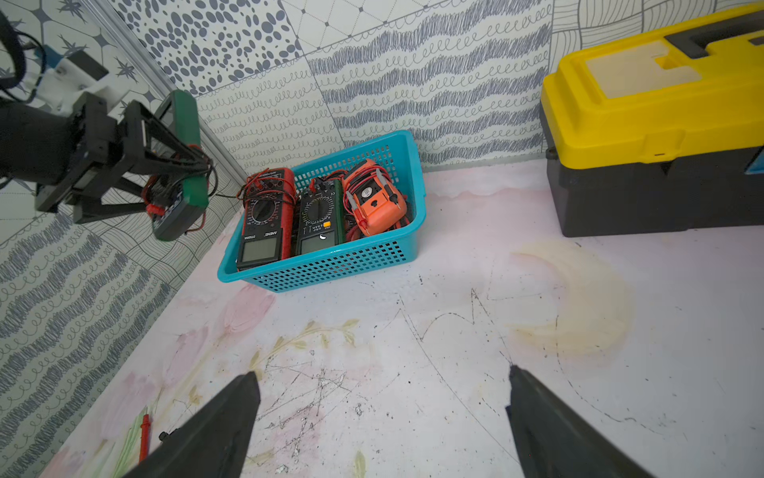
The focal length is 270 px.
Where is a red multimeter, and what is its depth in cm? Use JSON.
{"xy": [269, 190], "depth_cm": 47.4}
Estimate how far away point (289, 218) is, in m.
0.466
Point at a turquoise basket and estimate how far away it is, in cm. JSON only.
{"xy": [378, 247], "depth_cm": 39.4}
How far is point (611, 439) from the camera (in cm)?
24.4
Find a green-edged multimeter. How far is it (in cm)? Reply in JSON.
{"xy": [322, 228], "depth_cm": 45.6}
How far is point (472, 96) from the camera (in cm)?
48.7
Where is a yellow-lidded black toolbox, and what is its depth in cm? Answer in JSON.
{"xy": [653, 102], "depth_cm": 23.8}
